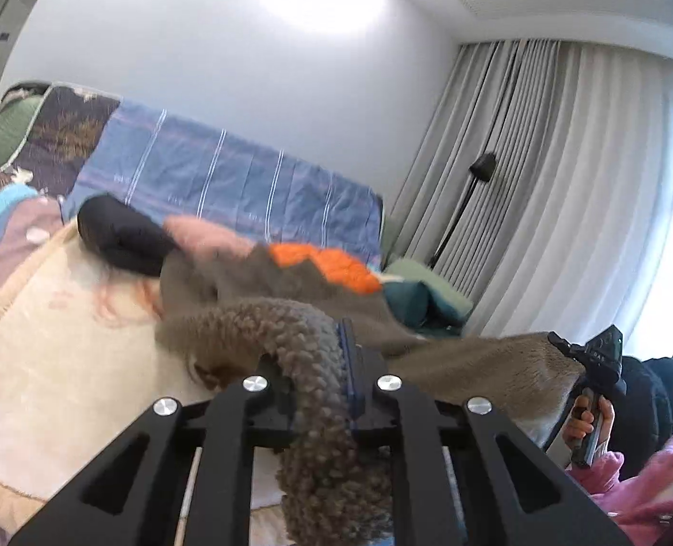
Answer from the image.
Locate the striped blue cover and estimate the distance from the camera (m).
<224, 178>, 1.19 metres
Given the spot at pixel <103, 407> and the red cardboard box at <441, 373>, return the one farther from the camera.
Red cardboard box not found.
